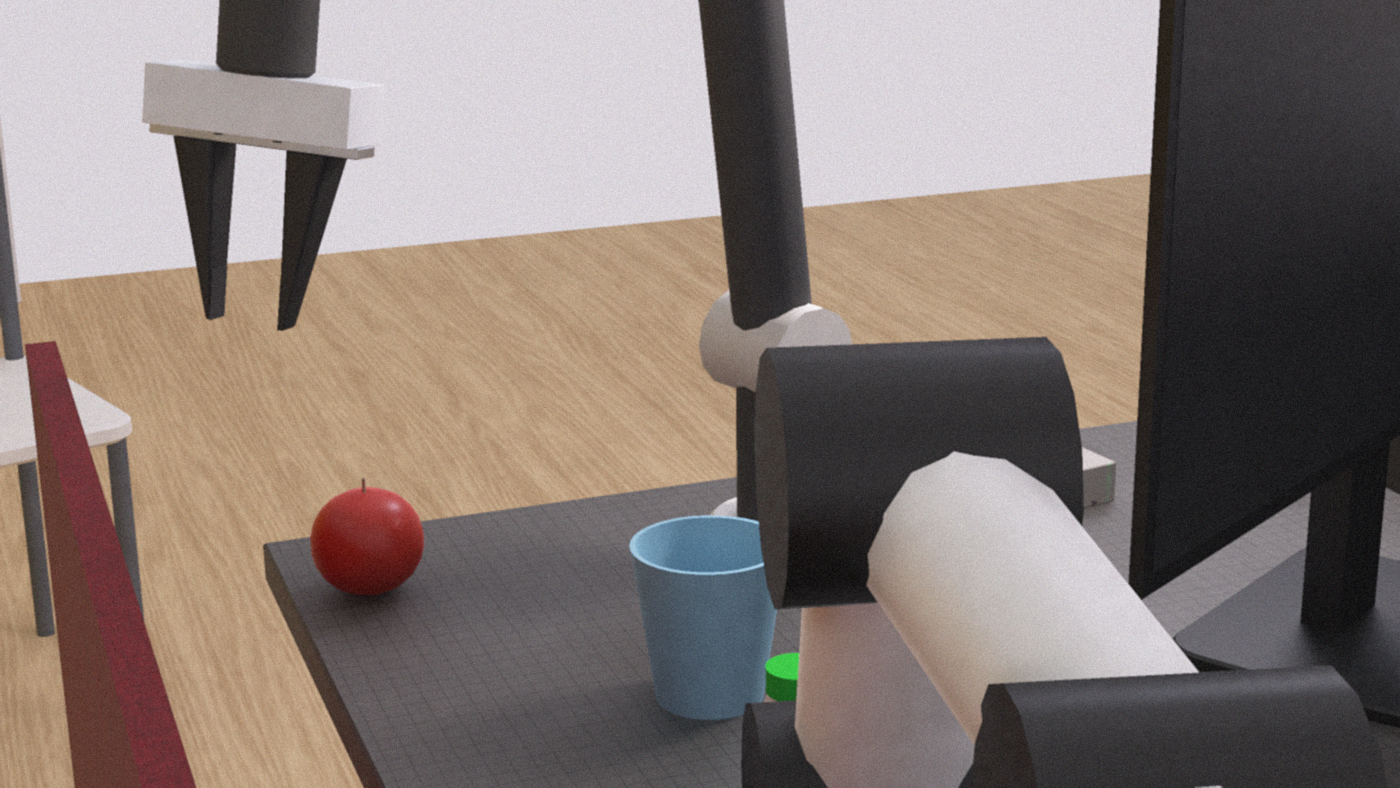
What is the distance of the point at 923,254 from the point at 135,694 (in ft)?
15.96

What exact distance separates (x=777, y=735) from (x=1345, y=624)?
0.55 metres

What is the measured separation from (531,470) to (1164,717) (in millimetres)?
3487

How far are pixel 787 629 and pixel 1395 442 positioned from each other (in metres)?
0.64

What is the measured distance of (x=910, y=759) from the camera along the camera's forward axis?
2.886ft

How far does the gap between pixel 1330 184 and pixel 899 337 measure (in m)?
3.80

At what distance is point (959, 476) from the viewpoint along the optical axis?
78.6 cm

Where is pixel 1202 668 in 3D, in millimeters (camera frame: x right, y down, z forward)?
(303, 165, 1298)

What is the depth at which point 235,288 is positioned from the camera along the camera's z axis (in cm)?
544.3

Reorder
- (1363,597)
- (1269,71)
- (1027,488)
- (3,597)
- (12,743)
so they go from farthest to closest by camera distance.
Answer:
(3,597) → (12,743) → (1363,597) → (1269,71) → (1027,488)

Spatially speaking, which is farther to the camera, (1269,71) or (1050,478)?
(1269,71)

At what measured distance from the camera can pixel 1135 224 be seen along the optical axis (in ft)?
19.63

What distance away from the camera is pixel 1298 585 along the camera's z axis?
139.8 cm

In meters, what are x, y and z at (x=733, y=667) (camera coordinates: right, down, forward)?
(0.019, 0.157, 1.234)

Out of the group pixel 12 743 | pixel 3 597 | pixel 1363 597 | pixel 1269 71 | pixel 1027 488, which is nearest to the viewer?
pixel 1027 488

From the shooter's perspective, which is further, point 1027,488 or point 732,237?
point 732,237

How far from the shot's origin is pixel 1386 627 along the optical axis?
4.376ft

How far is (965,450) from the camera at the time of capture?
0.80 metres

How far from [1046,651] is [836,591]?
11.1 centimetres

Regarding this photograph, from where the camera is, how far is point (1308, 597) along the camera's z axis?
4.374 ft

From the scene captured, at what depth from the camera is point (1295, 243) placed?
1143 millimetres

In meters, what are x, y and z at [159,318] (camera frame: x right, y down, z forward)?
(-1.300, -0.182, 5.187)

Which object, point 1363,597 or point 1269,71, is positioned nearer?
point 1269,71
